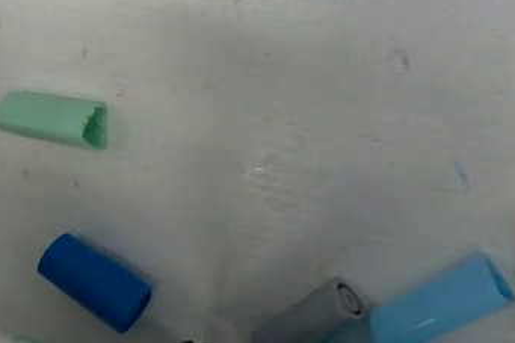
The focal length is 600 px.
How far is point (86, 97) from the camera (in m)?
0.16
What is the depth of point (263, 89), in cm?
13.8
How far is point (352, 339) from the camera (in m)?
0.15
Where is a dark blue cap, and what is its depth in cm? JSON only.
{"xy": [106, 287], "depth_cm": 16.3}
